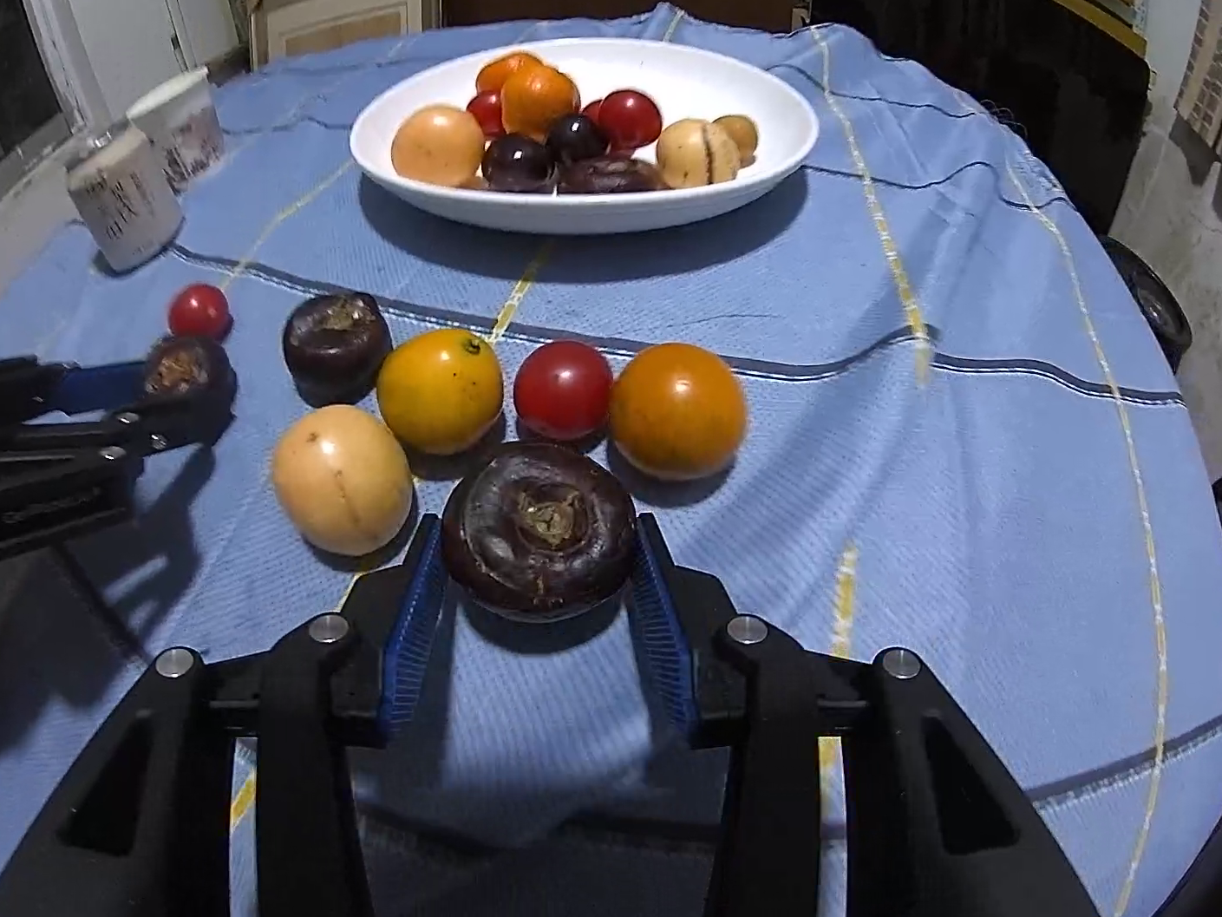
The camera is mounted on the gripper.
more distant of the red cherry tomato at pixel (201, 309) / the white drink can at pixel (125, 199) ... The white drink can.
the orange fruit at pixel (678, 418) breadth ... 37 millimetres.
